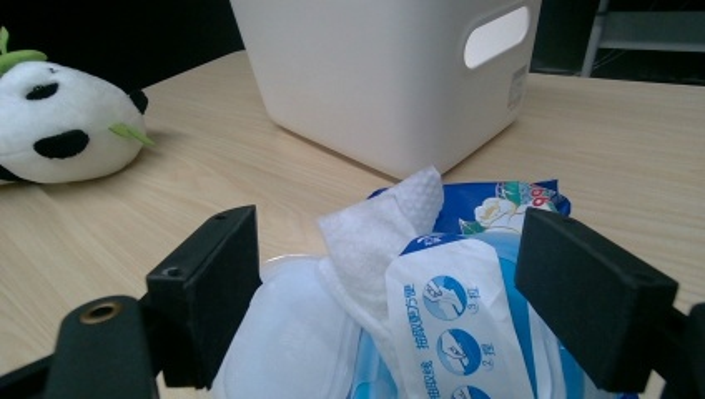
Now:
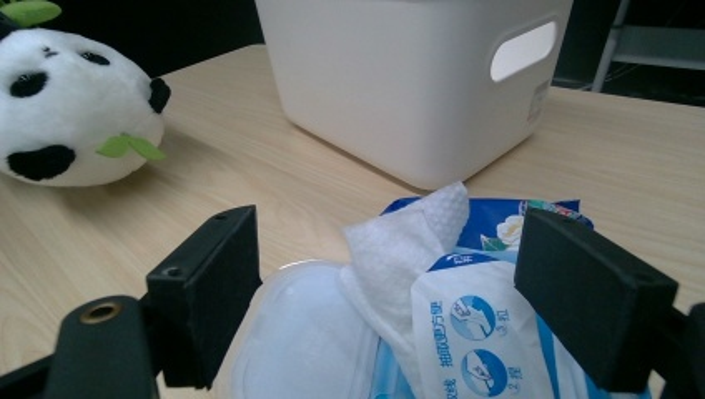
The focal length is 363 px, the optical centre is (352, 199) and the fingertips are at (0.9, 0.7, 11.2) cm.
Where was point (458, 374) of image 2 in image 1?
[434, 355]
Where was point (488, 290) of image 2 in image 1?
[458, 269]
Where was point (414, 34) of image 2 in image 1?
[385, 25]
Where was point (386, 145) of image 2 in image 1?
[367, 139]
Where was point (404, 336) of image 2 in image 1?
[382, 322]
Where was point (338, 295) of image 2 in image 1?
[319, 287]
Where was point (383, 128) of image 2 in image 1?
[363, 123]
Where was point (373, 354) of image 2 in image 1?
[355, 344]
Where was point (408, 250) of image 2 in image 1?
[382, 236]
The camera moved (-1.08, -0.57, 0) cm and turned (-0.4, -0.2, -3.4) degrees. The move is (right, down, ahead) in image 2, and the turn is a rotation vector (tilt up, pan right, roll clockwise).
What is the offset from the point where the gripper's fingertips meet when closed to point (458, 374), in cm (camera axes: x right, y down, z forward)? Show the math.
Same point in image 1: (434, 355)
Lens distortion: small
With the camera's turn undone = (434, 355) rotated by (0.4, 0.2, 3.4) degrees = (426, 357)
Shift in x = 426 - 458 = -32 px
Pixels from centre = 426 - 352 = 74 px
Depth = (focal length * move right - pixels from centre * move ahead) / shift = (363 * (-1.08) - 74 * 0) / (-32) = (-392.04 - 0) / (-32) = -392.04 / (-32) = 12.3 cm
Right of the camera = (x - centre x) * depth / focal length = (458 - 352) * 12.3 / 363 = 3.6 cm
Down from the camera = (y - centre y) * depth / focal length = (374 - 199) * 12.3 / 363 = 5.9 cm
Offset = (right, down, depth) - fingertips = (3.6, 5.9, 12.3) - (0.9, 0.7, 11.2) = (2.7, 5.2, 1.1) cm
Between the fingers? no
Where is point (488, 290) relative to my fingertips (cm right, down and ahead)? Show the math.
Same point in image 1: (458, 269)
Lens distortion: small
With the camera's turn undone = (458, 269) rotated by (0.4, 0.2, 3.4) degrees = (455, 273)
Shift in x = 455 - 488 = -33 px
Pixels from centre = 455 - 352 = 103 px
Depth = (focal length * move right - pixels from centre * move ahead) / shift = (363 * (-1.08) - 103 * 0) / (-33) = (-392.04 - 0) / (-33) = -392.04 / (-33) = 11.9 cm
Right of the camera = (x - centre x) * depth / focal length = (488 - 352) * 11.9 / 363 = 4.5 cm
Down from the camera = (y - centre y) * depth / focal length = (290 - 199) * 11.9 / 363 = 3.0 cm
Offset = (right, down, depth) - fingertips = (4.5, 3.0, 11.9) - (0.9, 0.7, 11.2) = (3.6, 2.3, 0.7) cm
Between the fingers? no
